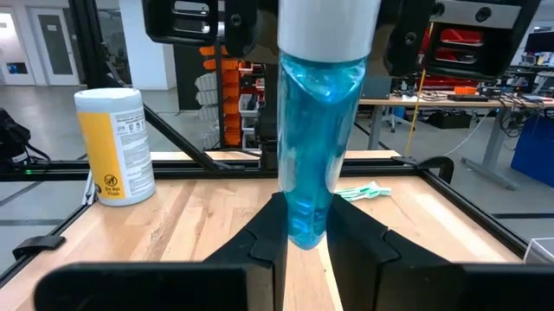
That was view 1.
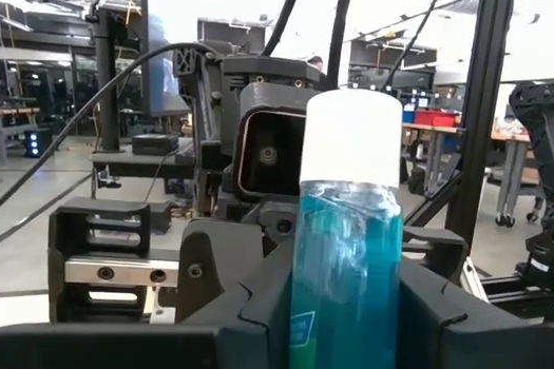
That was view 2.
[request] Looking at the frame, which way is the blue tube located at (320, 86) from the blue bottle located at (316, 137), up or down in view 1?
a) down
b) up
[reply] b
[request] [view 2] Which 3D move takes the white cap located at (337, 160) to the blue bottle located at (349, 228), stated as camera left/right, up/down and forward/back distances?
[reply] right: 2 mm, down: 16 mm and back: 8 mm
